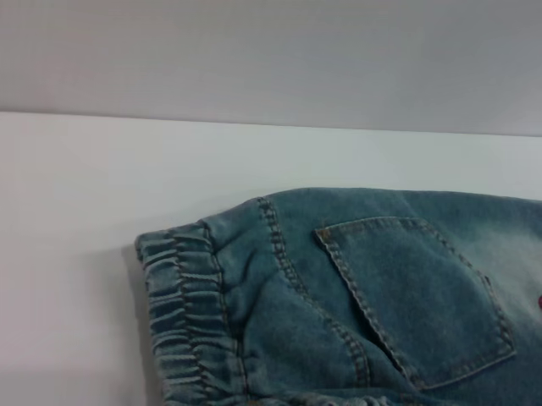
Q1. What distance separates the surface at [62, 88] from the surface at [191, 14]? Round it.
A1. Just about 10 centimeters.

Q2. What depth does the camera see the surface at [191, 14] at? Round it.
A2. 32 centimeters from the camera.

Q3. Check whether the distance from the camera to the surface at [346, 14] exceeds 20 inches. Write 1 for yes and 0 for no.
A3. 0

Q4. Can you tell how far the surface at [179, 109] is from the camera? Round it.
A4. The surface at [179, 109] sits about 38 centimeters away.

